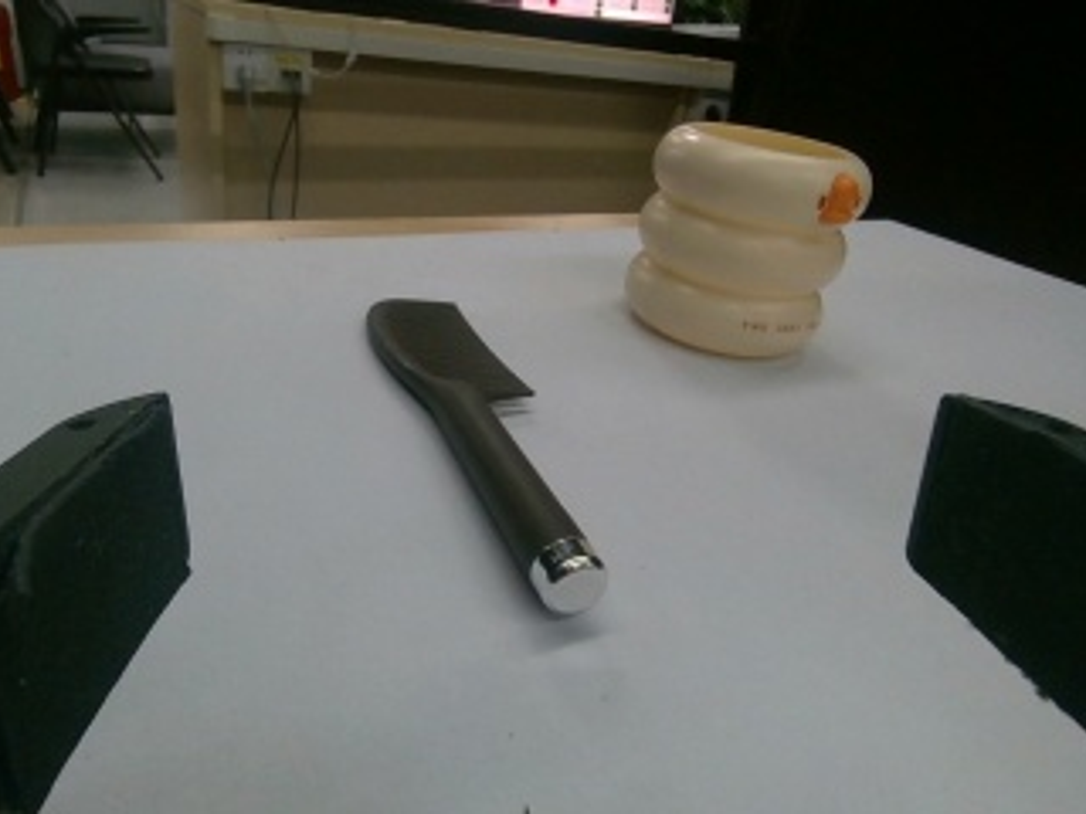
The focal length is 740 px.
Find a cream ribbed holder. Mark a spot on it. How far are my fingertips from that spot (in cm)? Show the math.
Where the fingertips would meet: at (534, 420), depth ≈ 11.2 cm
Cream ribbed holder: at (761, 195), depth ≈ 32.6 cm
Ahead = object depth - fingertip depth = 32.6 - 11.2 = 21.4 cm
Right of the fingertips ≈ 12.0 cm
Down from the fingertips ≈ -9.7 cm
Distance = √(ahead² + right² + down²) = √(21.4² + 12.0² + (-9.7)²) = 26.4 cm
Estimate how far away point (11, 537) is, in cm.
6.2
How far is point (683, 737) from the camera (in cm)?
17.2
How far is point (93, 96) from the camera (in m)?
2.987
